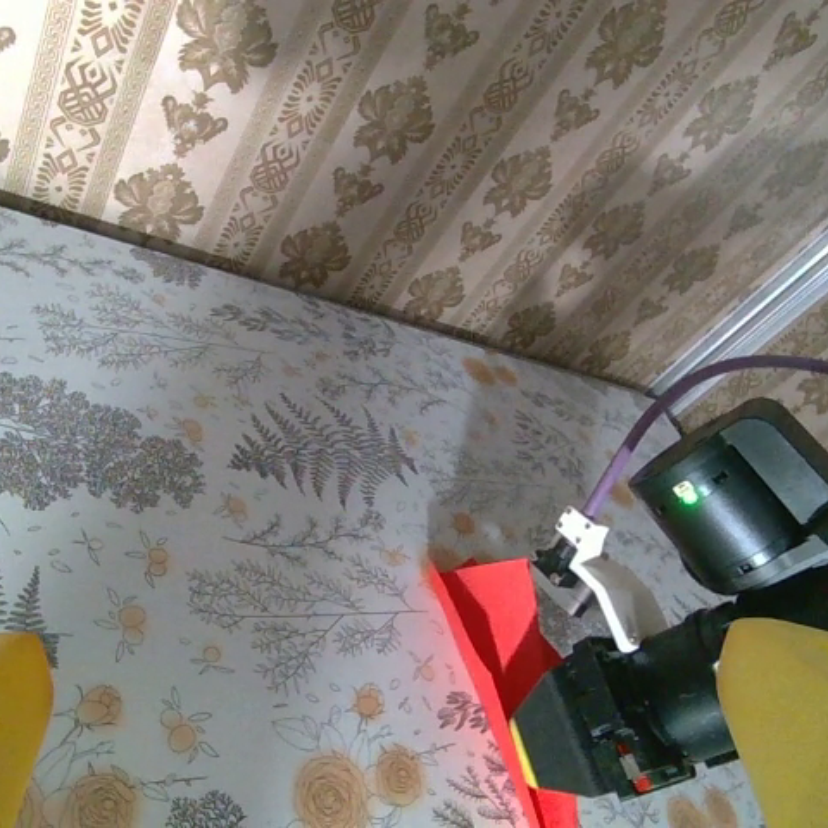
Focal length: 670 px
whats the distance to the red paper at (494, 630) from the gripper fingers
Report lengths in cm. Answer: About 33.7 cm.
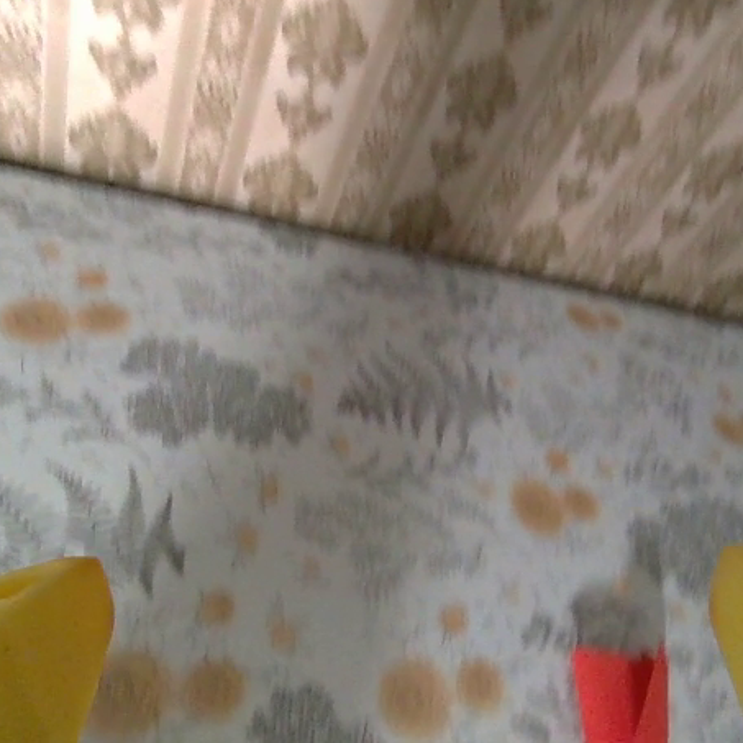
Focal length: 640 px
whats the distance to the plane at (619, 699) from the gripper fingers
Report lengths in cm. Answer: About 35.1 cm.
